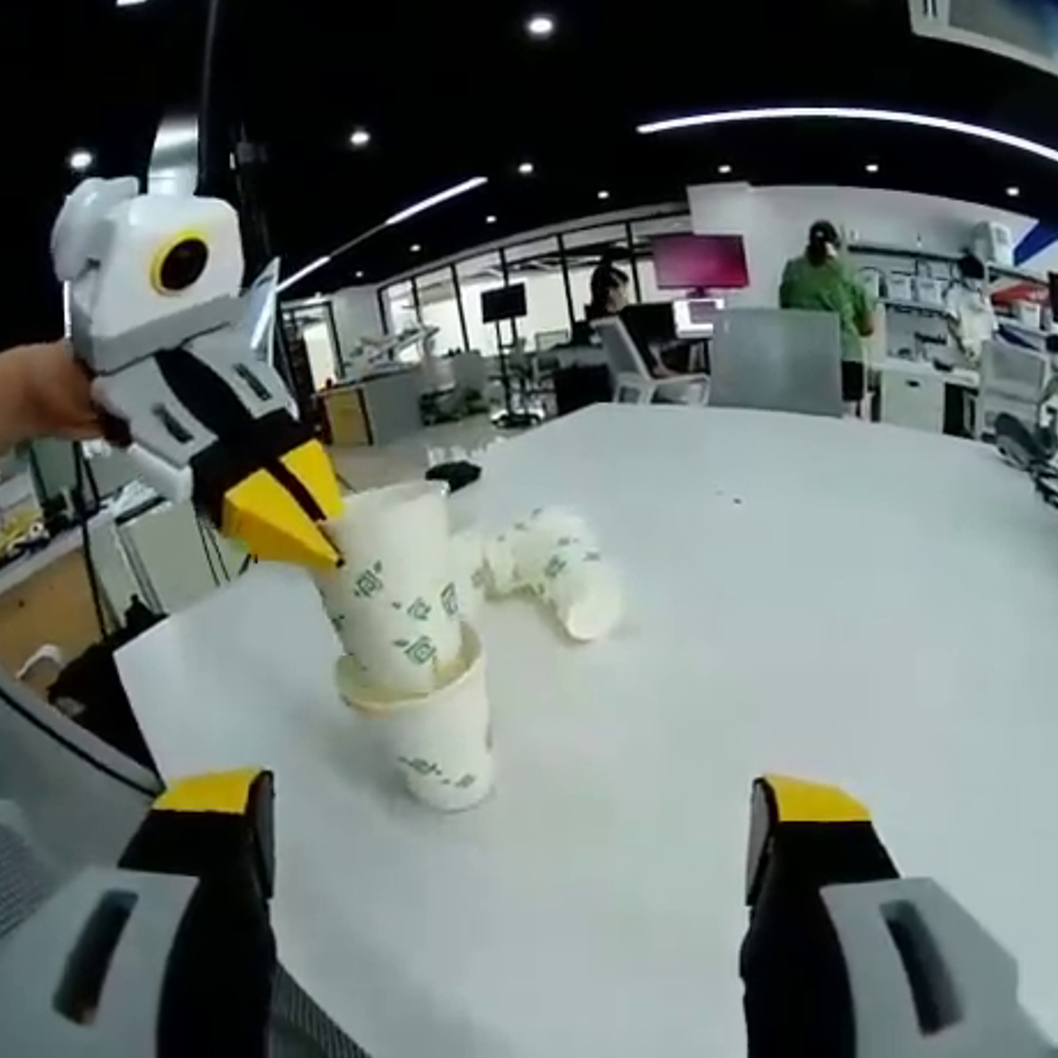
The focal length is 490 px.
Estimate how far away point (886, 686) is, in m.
0.241
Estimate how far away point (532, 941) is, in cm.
15.9
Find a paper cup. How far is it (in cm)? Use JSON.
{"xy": [392, 601], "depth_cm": 18.5}
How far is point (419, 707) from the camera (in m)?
0.192
